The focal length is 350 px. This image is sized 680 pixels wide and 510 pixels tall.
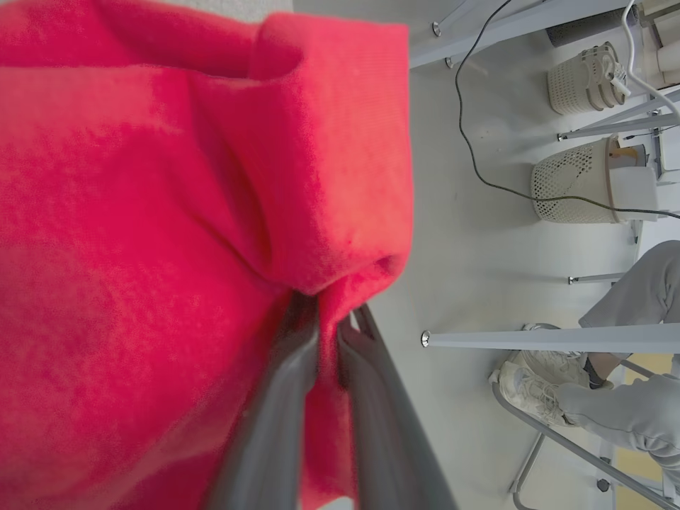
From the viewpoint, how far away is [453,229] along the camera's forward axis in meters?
0.916

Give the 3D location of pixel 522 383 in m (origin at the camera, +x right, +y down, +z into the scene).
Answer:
(0.444, 0.314, 0.877)

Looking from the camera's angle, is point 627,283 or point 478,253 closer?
point 627,283

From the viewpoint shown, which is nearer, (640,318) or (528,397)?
(640,318)

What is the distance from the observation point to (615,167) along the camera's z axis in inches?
40.34

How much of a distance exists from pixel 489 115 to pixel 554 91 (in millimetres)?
551

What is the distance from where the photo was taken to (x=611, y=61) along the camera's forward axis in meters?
1.285

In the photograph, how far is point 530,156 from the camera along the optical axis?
1.248 meters

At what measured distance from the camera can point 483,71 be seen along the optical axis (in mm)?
1075

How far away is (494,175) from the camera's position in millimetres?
1077

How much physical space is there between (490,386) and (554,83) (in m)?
1.194

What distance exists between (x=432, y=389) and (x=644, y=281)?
49.7 cm

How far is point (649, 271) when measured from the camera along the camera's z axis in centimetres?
74.8

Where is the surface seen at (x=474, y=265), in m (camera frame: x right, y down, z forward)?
(0.363, 0.029, 0.970)

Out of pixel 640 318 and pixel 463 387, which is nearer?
pixel 640 318

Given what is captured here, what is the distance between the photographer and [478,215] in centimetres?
100.1

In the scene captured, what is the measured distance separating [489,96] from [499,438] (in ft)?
3.323
